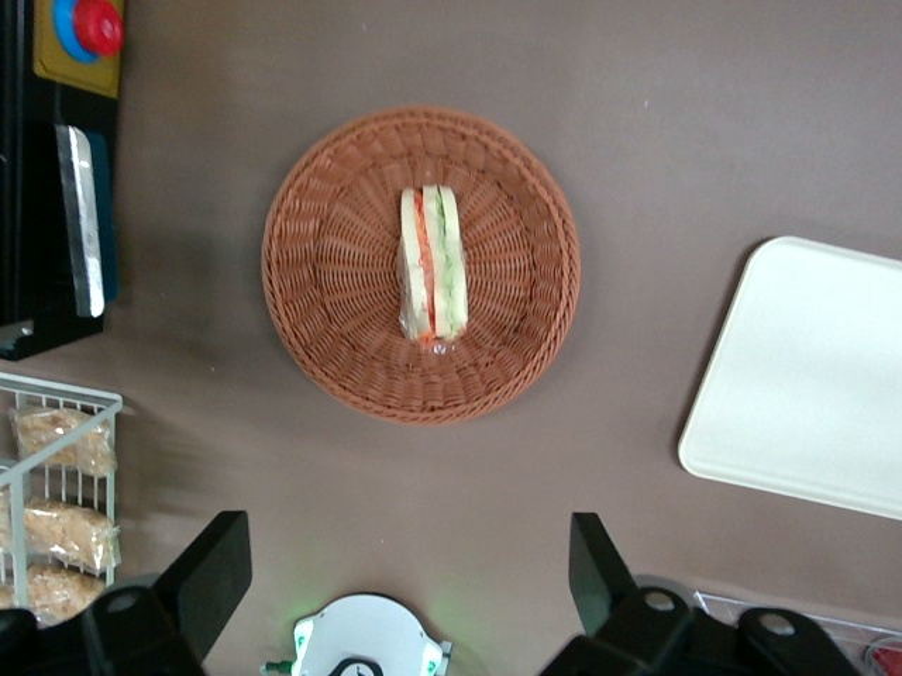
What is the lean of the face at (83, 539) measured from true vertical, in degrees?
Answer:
Approximately 86°
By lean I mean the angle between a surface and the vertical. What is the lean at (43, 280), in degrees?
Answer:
Approximately 0°
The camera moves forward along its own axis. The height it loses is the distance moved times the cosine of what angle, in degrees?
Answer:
Approximately 16°
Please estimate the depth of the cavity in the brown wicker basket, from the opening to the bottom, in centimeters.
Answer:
Approximately 4.5 cm
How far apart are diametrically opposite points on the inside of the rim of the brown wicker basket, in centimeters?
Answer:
Approximately 27.5 cm
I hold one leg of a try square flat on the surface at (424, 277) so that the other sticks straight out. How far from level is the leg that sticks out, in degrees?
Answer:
Approximately 60°
